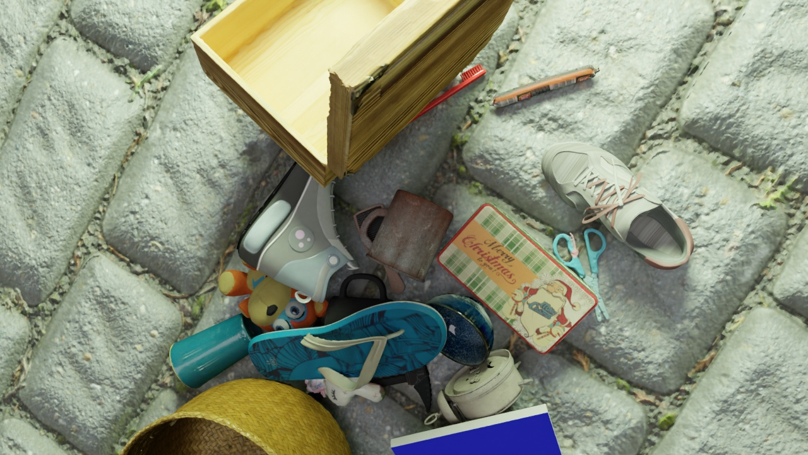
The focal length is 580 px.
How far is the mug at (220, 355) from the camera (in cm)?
87.9
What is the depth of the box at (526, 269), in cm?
80.2
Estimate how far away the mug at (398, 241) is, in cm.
81.1
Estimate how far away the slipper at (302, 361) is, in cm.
77.5
